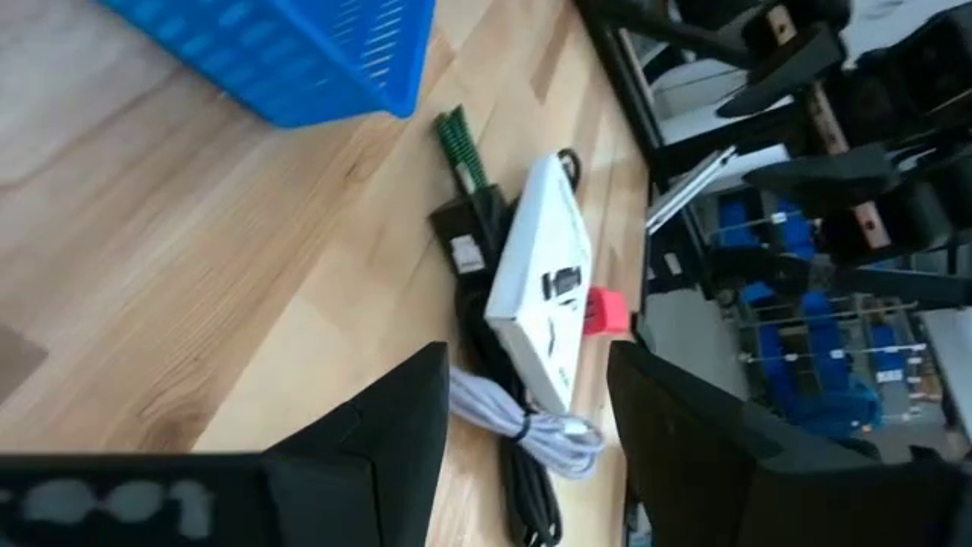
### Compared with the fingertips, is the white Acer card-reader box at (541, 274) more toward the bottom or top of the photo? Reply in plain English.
The white Acer card-reader box at (541, 274) is nearer the top of the photo than the fingertips.

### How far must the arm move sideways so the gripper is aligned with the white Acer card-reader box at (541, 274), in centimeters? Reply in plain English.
It's 1.5 cm right.

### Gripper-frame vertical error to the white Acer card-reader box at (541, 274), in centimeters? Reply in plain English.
It's 2.5 cm down.

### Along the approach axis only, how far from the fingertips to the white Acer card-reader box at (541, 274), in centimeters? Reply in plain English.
13.0 cm.

